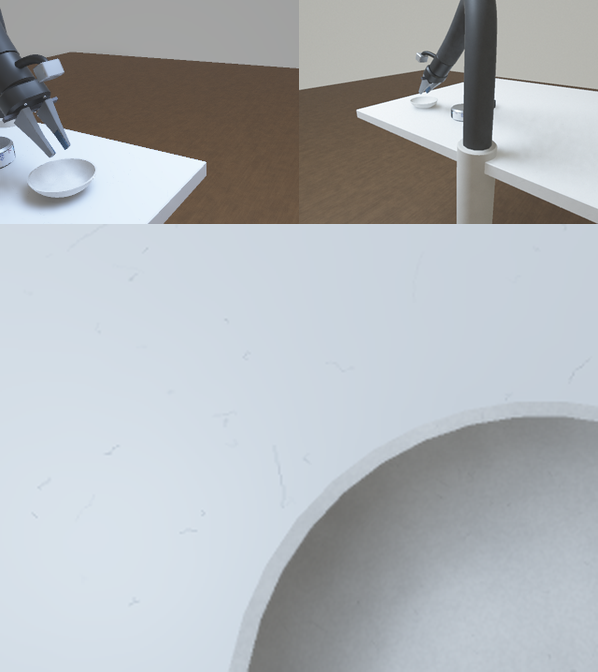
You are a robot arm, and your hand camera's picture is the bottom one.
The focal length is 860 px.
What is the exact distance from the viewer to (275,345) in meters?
0.195

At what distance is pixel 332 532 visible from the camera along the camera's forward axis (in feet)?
0.500

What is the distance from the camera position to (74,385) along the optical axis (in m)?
0.198

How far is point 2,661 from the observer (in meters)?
0.176

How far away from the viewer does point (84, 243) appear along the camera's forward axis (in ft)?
0.702

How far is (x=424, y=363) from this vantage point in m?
0.187

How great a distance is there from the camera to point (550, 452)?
0.155 m

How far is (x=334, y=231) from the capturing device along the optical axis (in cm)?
20.5
